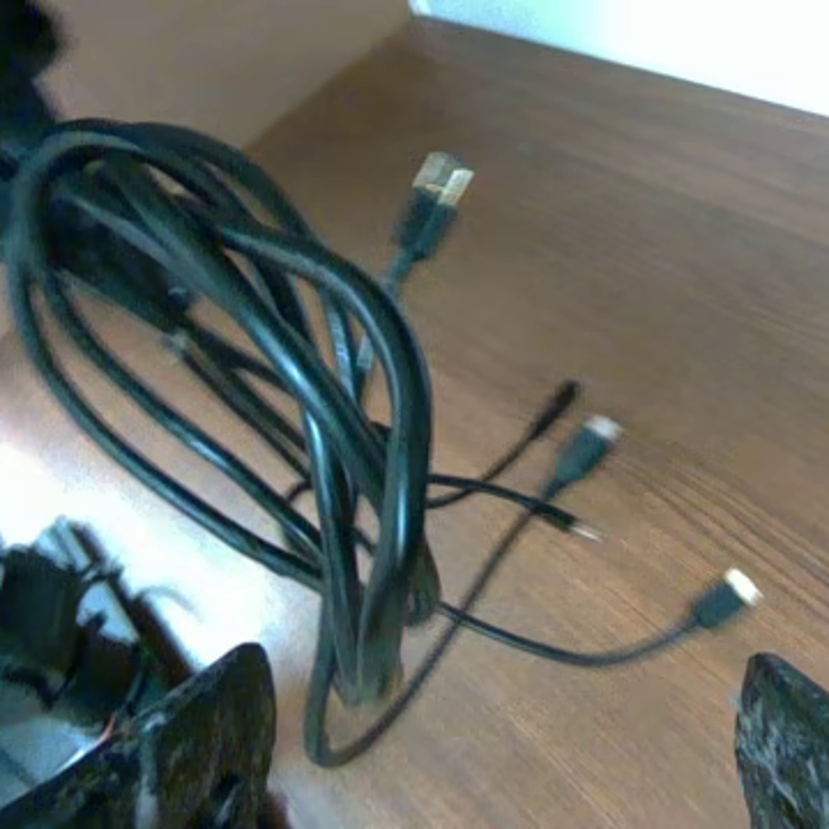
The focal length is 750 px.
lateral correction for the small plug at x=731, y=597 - Right.
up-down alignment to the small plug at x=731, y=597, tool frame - Down 0.23 m.
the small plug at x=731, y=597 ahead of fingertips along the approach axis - 0.31 m.
